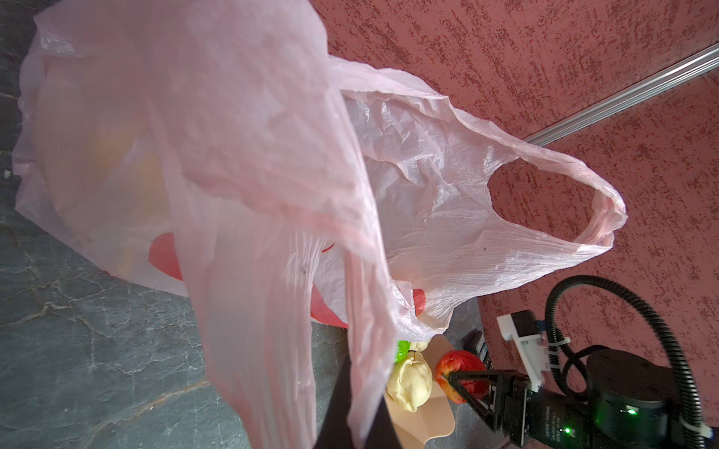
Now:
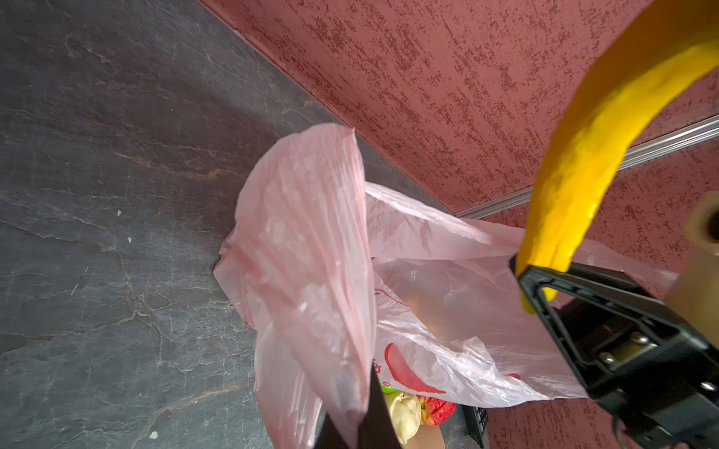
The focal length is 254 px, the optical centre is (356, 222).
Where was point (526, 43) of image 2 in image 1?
out of view
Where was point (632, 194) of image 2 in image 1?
[645, 131]
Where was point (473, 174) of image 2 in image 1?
hidden
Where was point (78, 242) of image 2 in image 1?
out of view
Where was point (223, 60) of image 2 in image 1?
out of view
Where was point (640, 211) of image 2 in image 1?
[655, 149]
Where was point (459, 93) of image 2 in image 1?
[455, 19]
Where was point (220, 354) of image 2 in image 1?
[181, 347]
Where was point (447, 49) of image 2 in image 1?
out of view
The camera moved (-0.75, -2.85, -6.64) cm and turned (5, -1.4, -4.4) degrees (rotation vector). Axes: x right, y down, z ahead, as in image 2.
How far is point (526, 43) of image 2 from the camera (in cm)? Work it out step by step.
Match in image 1: out of view, so can't triangulate
Depth by eye ≈ 47.2 cm
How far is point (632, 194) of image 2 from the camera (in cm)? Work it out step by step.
Match in image 1: (645, 131)
Lens distortion: small
Corrected for the turn = (645, 131) rotated by (-5, 1.4, 4.4) degrees = (658, 176)
Disparity in x = 658 − 632 = 26 px
Pixels from centre = 658 − 356 = 302 px
Depth = (focal length × move right − pixels from centre × move ahead) ÷ disparity = (254 × (-0.75) − 302 × (-6.64)) ÷ 26 = (-190.5 − (-2005.28)) ÷ 26 = 1814.78 ÷ 26 = 69.8 cm
